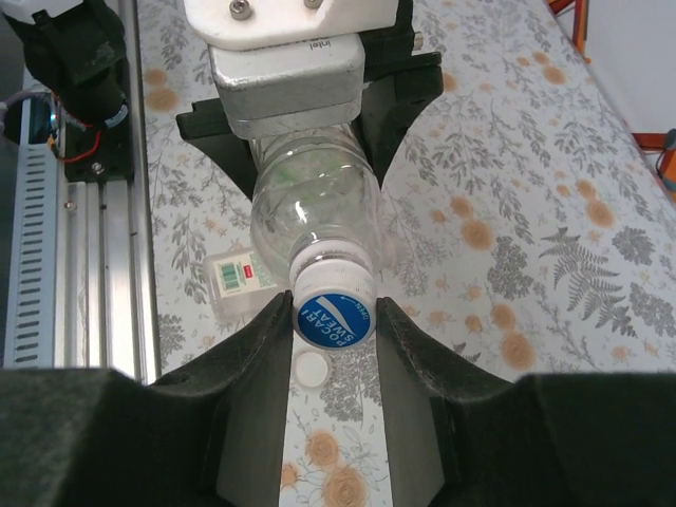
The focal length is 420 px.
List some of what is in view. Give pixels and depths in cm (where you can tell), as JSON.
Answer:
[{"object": "clear bottle", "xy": [317, 206]}, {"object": "loose white cap", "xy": [313, 368], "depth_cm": 41.9}, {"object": "white bottle cap", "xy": [333, 314], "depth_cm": 13.6}]

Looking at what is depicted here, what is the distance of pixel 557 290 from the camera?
1.656 ft

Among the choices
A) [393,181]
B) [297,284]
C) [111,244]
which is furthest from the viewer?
[393,181]

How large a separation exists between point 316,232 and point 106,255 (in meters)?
0.366

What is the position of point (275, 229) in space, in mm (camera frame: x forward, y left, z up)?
(171, 27, 9)

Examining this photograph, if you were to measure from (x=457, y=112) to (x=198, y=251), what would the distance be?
417 millimetres

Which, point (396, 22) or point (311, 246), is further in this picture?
point (311, 246)

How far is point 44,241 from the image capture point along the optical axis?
0.430m

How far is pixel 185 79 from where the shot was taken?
1.812ft

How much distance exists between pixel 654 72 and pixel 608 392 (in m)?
0.814

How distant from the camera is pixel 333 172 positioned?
0.559 feet

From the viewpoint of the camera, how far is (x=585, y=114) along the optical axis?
25.76 inches

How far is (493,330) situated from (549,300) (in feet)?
0.293

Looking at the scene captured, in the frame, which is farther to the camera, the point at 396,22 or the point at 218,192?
the point at 218,192

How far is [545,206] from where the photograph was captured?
0.559 m

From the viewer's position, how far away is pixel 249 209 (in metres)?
0.485

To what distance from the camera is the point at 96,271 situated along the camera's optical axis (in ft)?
1.396

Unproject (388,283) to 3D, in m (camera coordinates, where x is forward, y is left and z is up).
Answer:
(0.473, -0.055, -0.036)
